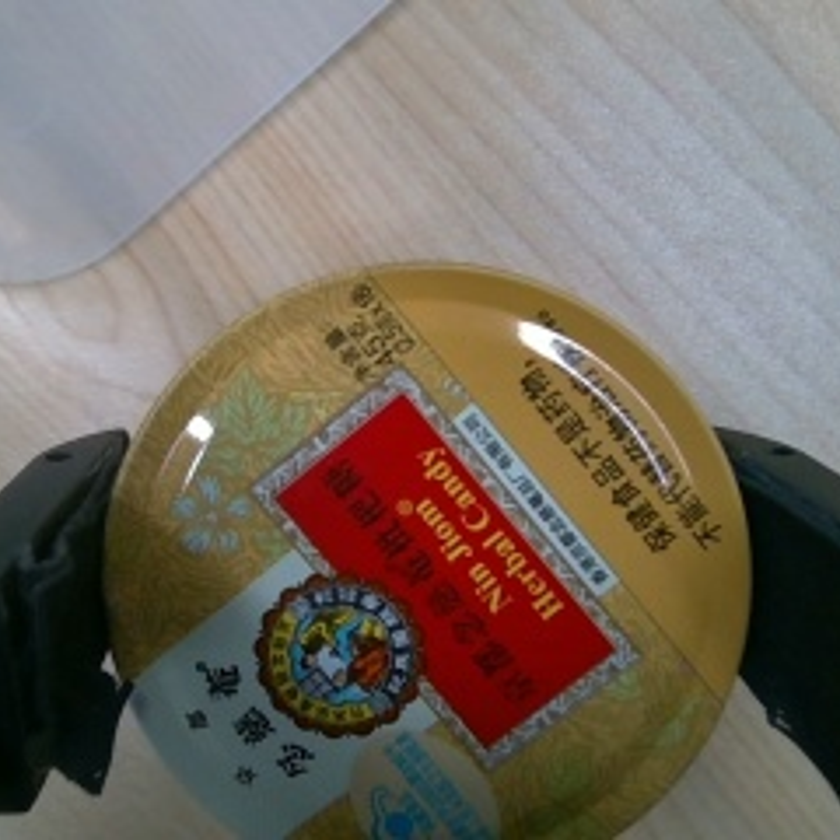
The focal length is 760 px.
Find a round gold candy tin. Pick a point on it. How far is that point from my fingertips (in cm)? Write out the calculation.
Where the fingertips would meet: at (401, 479), depth ~ 11.2 cm
Round gold candy tin: at (428, 565), depth ~ 7.1 cm
Forward = object depth - fingertip depth = 7.1 - 11.2 = -4.1 cm
Right of the fingertips ~ -0.1 cm
Down from the fingertips ~ 0.5 cm
Distance = sqrt(forward**2 + right**2 + down**2) = sqrt((-4.1)**2 + (-0.1)**2 + 0.5**2) = 4.1 cm
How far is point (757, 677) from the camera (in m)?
0.080
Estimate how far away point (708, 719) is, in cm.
7.2
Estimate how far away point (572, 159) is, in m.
0.112
